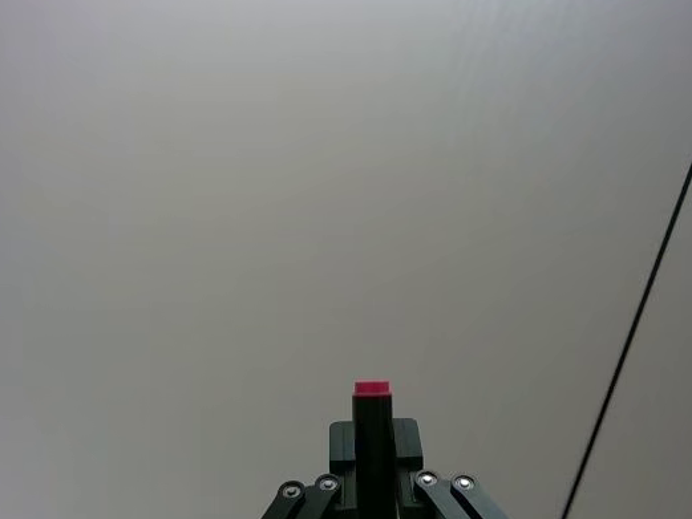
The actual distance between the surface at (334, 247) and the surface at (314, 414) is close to 13.8 cm.
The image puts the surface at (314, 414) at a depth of 42.1 cm.
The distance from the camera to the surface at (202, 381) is 44.8 cm.
